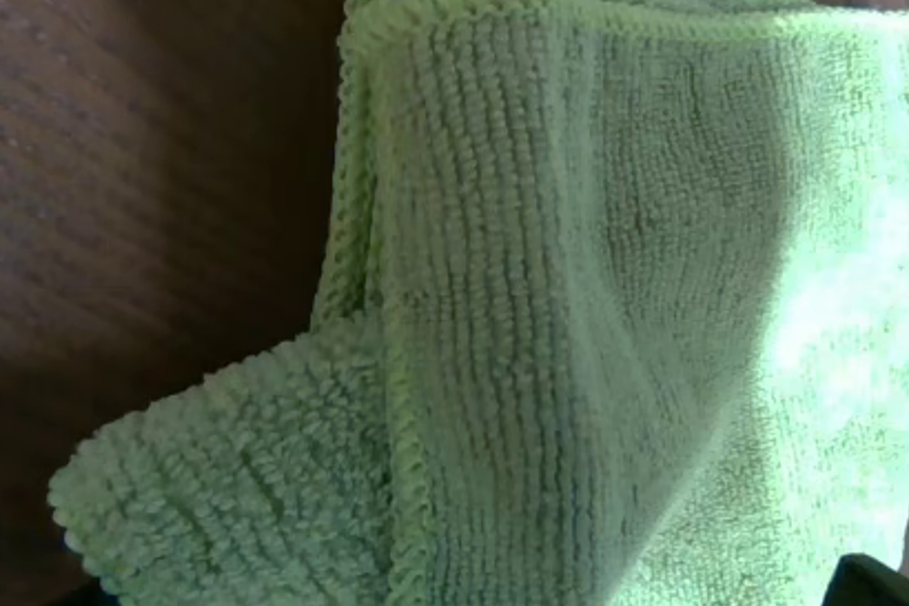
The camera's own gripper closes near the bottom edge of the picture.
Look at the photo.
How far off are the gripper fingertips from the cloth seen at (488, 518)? Approximately 1.2 cm.
